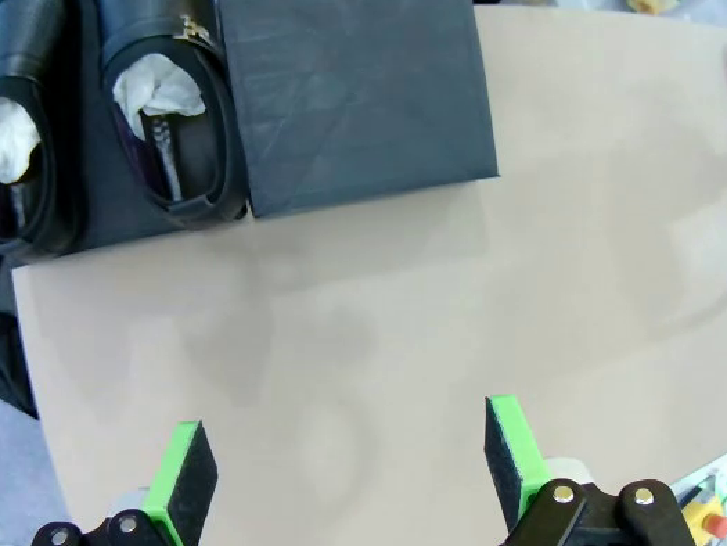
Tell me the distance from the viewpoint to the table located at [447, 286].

18.9 inches

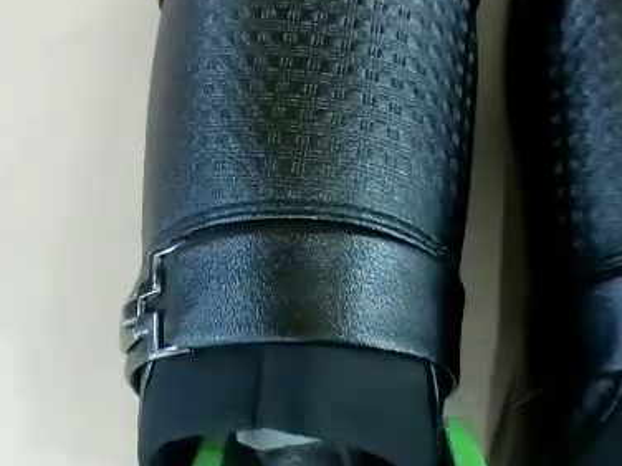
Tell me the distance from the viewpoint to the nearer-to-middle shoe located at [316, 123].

4.4 inches

